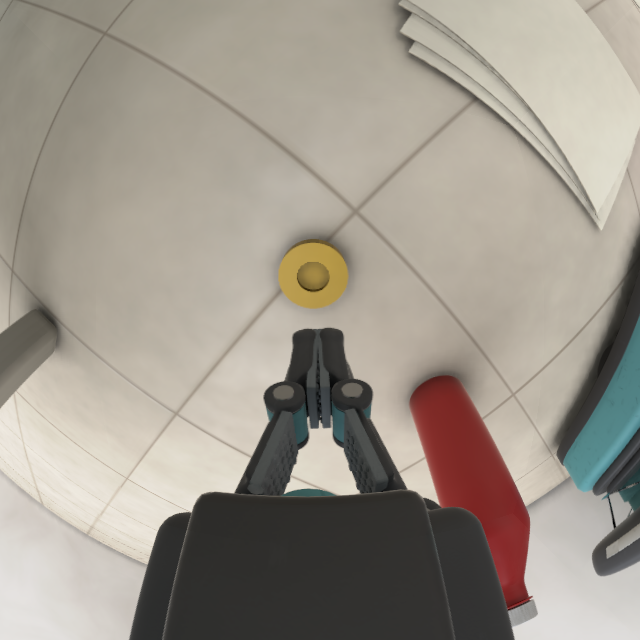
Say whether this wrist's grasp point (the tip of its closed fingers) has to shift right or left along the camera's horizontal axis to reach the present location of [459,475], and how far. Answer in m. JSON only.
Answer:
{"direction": "right", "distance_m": 0.121}

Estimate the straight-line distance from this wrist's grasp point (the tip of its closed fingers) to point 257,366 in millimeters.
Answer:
187

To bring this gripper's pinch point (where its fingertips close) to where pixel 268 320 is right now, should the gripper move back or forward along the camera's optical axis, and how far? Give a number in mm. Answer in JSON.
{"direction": "forward", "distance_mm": 145}

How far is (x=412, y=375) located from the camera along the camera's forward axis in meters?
0.32

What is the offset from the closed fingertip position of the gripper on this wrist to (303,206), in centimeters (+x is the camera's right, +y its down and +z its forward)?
(-1.4, -11.7, 9.4)

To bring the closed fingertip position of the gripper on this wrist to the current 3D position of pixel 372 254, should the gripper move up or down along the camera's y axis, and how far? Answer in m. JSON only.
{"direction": "up", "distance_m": 0.080}

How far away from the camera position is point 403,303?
10.71 inches

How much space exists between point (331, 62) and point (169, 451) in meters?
0.55

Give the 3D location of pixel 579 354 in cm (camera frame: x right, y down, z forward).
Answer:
(40.2, 5.3, 31.1)

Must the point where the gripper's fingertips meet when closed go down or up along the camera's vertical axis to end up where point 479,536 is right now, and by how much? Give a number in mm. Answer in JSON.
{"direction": "down", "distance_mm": 21}

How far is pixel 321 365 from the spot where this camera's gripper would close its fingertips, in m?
0.02

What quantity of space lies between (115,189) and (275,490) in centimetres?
29.2

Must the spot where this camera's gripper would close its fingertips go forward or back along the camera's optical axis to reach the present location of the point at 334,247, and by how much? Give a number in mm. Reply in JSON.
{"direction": "forward", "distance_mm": 105}

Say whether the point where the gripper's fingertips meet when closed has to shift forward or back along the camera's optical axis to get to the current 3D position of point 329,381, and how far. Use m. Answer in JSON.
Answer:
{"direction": "back", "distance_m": 0.023}

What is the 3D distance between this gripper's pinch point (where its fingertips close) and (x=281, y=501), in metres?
0.10

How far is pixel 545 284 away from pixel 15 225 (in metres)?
0.68

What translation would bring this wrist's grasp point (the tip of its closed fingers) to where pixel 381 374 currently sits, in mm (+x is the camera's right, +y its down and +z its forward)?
(70, 40, 178)

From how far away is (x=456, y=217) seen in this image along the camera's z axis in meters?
0.23

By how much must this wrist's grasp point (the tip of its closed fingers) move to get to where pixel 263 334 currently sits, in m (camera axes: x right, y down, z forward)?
(-0.057, -0.006, 0.153)

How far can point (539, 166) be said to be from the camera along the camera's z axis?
7.83 inches
